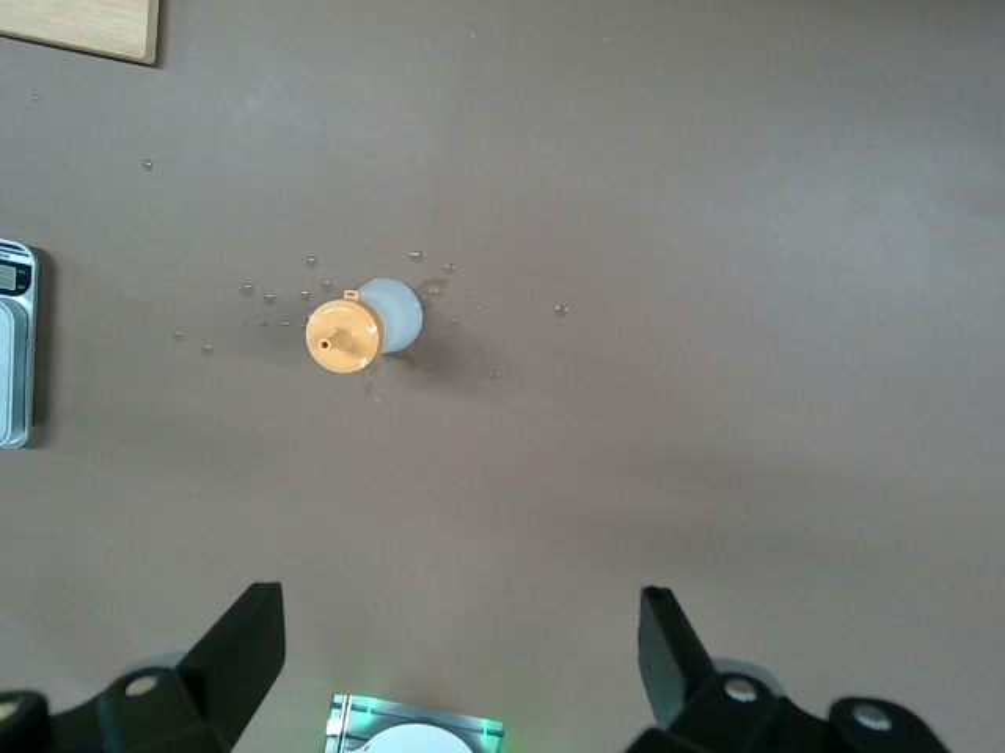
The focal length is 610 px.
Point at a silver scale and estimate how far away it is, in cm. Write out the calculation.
Pixel: (19, 265)
Opposite edges: (19, 243), (19, 446)
Apparent span = 446 - 243 = 203 px
Physical span ≈ 19.7 cm
Distance from the camera = focal length * physical span / apparent span = 610 * 19.7 / 203 = 59.2 cm
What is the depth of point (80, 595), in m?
0.652
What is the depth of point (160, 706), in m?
0.101
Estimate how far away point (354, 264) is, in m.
0.579
